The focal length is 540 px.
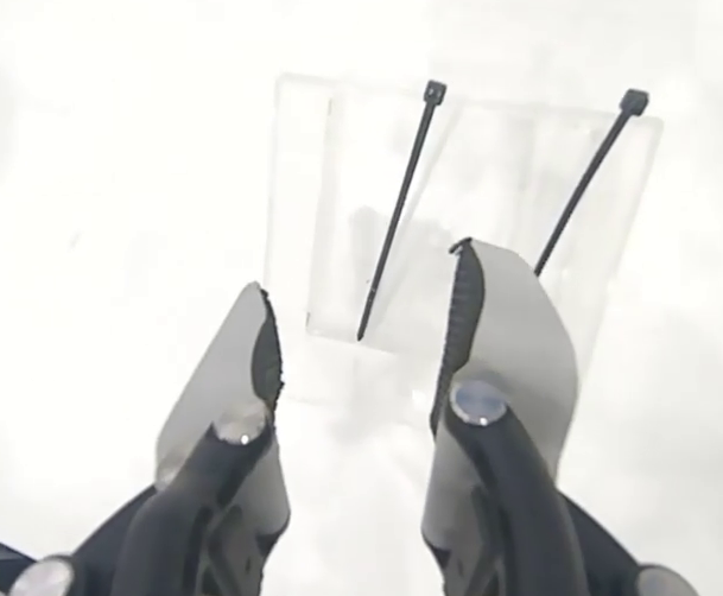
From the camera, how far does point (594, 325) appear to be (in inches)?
6.92

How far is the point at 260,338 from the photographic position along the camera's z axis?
10.4 centimetres

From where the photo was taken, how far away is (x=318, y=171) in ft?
0.59

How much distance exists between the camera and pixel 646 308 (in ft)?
0.56

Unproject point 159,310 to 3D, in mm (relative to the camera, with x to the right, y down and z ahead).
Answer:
(-79, 5, 216)

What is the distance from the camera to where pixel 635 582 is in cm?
6.7

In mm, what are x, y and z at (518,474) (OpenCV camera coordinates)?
(22, 24, 73)

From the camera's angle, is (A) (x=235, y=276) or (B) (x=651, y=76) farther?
(A) (x=235, y=276)

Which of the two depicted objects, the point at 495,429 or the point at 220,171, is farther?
the point at 220,171

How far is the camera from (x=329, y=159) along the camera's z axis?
177mm

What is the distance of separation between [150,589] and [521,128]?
0.15 m

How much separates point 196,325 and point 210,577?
0.492 ft

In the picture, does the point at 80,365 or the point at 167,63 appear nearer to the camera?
the point at 167,63

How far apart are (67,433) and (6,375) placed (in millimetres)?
37

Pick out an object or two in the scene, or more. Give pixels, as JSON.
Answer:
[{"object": "clear plastic stand", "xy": [297, 172]}]

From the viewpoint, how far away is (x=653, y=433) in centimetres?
18.3

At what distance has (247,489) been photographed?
0.08 metres
